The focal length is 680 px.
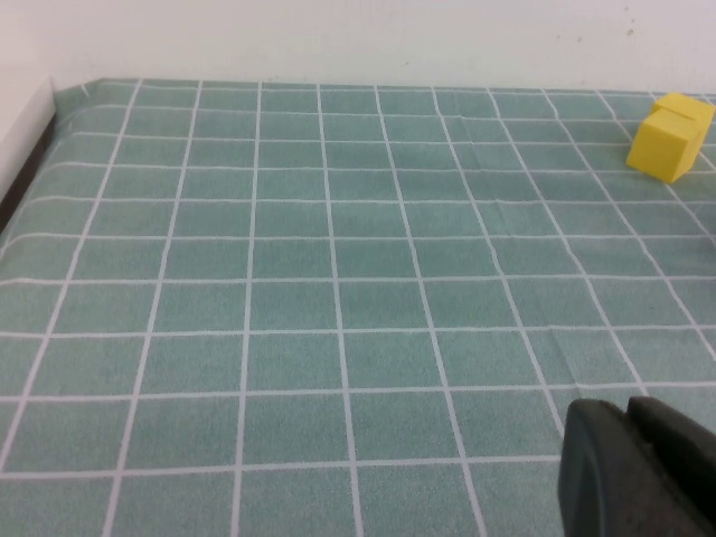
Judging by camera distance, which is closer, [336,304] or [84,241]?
[336,304]

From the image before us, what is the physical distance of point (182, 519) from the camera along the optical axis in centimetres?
26.8

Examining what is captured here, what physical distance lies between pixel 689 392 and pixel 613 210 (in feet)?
0.527

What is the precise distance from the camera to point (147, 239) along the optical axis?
0.403m

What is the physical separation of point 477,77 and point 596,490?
1.826 feet

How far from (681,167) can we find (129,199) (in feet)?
1.257

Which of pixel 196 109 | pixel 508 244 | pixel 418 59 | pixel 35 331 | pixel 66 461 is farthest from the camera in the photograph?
pixel 418 59

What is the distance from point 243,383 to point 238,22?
0.351m

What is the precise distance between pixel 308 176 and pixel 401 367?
18.6 centimetres

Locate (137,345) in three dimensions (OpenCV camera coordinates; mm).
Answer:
(-110, 34, 337)

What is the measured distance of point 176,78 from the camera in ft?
1.907

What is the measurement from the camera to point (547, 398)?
329mm

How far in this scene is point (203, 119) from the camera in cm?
52.6

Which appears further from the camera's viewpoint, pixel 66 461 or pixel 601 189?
pixel 601 189

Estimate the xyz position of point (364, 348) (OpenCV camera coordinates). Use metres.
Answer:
(0.002, 0.037, 0.346)

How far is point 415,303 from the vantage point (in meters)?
0.376

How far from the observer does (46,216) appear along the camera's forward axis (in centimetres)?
41.4

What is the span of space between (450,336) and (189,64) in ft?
1.173

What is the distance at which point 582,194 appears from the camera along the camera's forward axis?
0.478 meters

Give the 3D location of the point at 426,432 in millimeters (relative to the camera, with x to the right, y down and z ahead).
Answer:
(30, 71, 308)

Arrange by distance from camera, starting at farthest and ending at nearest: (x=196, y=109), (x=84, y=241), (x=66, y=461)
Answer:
(x=196, y=109)
(x=84, y=241)
(x=66, y=461)

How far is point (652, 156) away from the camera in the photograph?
495 mm

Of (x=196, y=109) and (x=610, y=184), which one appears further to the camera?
(x=196, y=109)
